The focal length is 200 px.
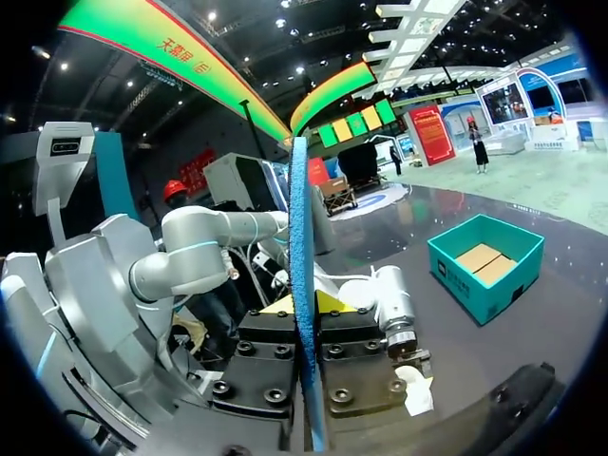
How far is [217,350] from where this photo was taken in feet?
5.824

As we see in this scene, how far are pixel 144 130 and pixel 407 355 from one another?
9.793 meters

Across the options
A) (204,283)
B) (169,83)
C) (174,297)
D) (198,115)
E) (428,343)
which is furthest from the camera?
(198,115)

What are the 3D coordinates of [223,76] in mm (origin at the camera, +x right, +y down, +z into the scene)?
(-2685, -4521, 4814)

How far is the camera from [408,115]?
22.020 feet

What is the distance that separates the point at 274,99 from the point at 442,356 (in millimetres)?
9461

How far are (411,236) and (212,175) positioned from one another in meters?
5.229

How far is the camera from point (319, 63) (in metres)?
6.208

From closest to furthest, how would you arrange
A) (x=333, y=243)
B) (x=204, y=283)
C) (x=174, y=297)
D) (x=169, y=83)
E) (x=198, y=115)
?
(x=204, y=283)
(x=174, y=297)
(x=333, y=243)
(x=169, y=83)
(x=198, y=115)

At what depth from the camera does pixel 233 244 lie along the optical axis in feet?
1.573

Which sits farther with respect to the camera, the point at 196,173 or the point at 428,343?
the point at 196,173

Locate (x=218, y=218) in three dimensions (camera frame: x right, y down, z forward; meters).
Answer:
(-0.206, 0.001, 0.434)

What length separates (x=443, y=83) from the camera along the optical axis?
652.3cm

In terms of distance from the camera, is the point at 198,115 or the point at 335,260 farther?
the point at 198,115

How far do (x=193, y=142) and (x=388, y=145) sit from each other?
835.6 cm

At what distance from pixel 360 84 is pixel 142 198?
10250 millimetres

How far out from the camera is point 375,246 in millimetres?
3130

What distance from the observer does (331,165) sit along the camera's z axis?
7.827m

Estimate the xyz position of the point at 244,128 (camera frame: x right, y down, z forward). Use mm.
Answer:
(-2687, -3801, 7625)

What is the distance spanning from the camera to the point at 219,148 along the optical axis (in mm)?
7486

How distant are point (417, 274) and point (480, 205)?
10.203 feet

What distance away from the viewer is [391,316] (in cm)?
41.6

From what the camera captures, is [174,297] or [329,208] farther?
[329,208]
